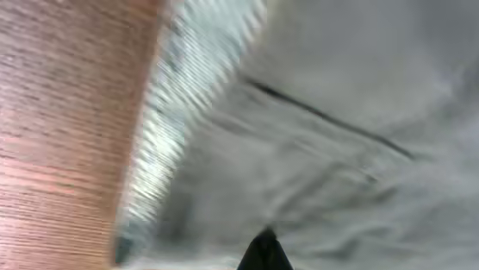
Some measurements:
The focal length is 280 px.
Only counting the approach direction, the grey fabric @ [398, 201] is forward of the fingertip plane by 2.6 centimetres.
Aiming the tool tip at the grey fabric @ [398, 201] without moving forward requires 5.6 centimetres right and 0.4 centimetres up.
